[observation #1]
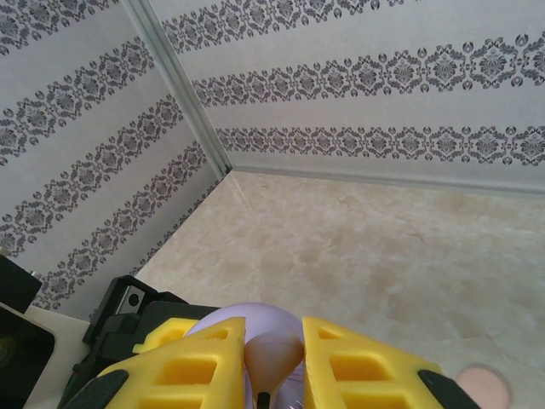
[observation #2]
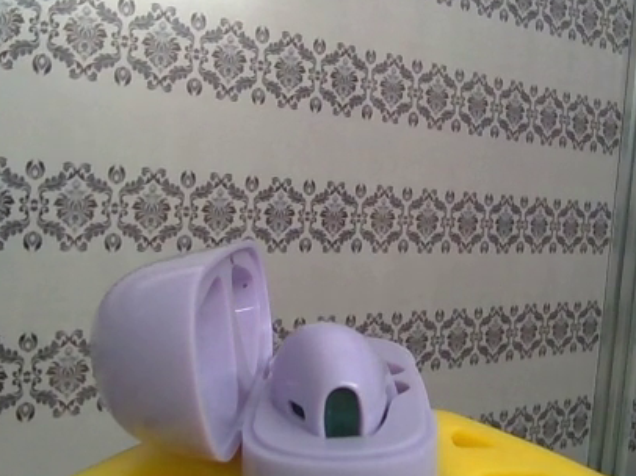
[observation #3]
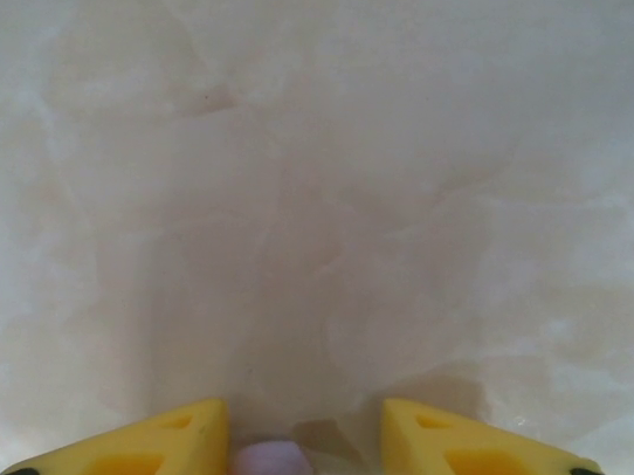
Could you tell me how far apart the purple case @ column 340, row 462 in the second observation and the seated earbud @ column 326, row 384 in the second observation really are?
8 mm.
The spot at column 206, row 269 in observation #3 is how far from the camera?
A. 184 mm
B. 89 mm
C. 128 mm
B.
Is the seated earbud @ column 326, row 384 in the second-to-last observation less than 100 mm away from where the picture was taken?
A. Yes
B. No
A.
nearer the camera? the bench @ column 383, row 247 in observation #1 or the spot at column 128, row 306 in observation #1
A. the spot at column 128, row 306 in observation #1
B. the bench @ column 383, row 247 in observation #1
A.
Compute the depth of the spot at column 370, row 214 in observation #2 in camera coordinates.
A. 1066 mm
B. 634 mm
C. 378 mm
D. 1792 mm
B.
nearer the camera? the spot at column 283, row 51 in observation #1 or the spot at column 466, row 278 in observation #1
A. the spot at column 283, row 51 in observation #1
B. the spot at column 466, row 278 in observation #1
B.
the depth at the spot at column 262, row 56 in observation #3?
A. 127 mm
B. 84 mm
B.
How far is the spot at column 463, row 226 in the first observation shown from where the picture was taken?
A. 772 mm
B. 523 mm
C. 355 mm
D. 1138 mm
B.
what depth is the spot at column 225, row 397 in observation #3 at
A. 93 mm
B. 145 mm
A.
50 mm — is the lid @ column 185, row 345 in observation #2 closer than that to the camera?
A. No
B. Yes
A.
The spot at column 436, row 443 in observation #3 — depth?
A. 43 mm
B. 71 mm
B.
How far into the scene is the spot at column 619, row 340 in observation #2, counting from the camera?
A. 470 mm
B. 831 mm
B.
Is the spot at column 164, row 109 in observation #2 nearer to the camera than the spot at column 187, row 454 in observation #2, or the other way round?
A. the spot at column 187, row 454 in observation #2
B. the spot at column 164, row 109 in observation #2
A.
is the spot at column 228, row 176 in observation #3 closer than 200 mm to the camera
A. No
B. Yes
B.
